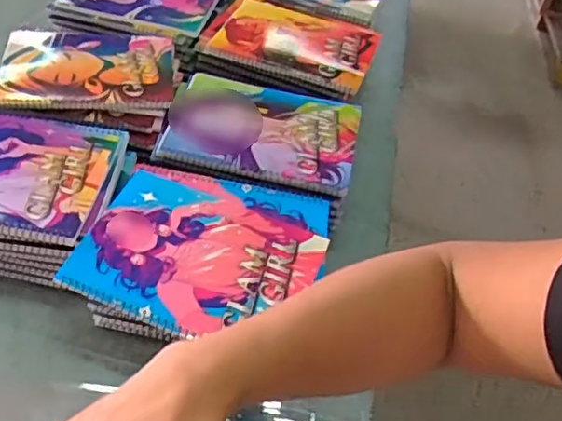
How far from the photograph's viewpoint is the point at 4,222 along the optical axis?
0.519 metres

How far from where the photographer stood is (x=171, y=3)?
846mm

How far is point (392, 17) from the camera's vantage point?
1.036 metres

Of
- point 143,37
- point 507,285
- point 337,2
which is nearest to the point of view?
point 507,285

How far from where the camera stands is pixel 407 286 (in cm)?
35.5

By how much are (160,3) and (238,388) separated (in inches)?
27.27

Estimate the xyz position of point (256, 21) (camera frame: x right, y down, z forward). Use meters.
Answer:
(-0.033, -0.255, 0.832)

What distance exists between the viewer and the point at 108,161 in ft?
1.986

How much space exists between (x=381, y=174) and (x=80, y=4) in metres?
0.459

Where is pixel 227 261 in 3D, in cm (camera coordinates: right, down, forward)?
(-4.7, 4.4, 53.9)

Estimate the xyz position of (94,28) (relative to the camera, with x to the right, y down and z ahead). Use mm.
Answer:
(-249, -244, 807)

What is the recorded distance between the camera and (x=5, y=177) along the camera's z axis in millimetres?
565

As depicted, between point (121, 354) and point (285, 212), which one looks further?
point (285, 212)

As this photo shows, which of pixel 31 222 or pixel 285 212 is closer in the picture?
pixel 31 222

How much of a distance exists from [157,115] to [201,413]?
0.485 m

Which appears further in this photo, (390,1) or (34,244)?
(390,1)

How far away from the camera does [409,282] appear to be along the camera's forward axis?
35.7cm

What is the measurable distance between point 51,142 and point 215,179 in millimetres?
170

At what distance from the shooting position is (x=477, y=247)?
1.296 feet

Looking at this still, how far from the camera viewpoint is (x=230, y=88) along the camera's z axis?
71.5 cm

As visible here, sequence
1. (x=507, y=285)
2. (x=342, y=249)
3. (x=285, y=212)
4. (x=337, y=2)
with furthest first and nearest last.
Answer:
(x=337, y=2) > (x=342, y=249) > (x=285, y=212) > (x=507, y=285)

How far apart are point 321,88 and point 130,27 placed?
0.855ft

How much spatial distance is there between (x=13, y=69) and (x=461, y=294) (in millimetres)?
562
